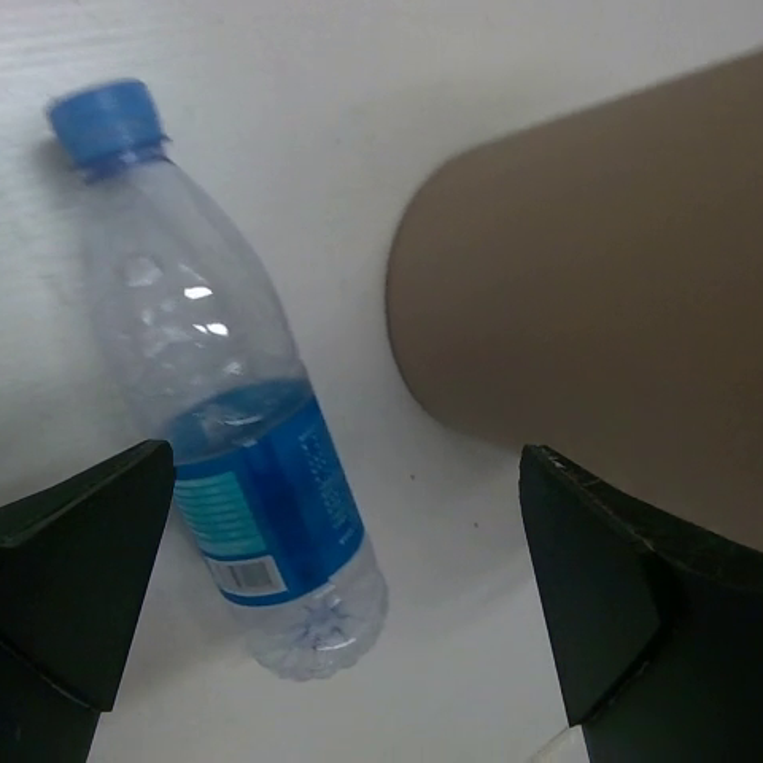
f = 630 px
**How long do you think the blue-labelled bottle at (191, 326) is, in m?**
Estimated 0.23 meters.

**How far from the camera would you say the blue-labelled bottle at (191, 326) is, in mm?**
The camera is 212 millimeters from the blue-labelled bottle at (191, 326).

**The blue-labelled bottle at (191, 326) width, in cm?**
Best guess: 6 centimeters.

